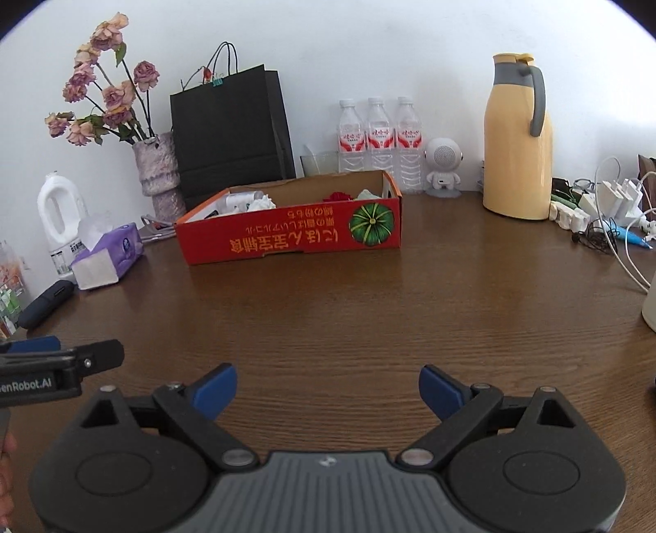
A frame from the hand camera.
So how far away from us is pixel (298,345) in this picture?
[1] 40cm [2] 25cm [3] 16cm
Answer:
2
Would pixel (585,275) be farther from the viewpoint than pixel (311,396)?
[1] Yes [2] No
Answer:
1
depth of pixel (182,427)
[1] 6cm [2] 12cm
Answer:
1
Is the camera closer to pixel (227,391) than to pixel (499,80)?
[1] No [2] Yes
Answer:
2
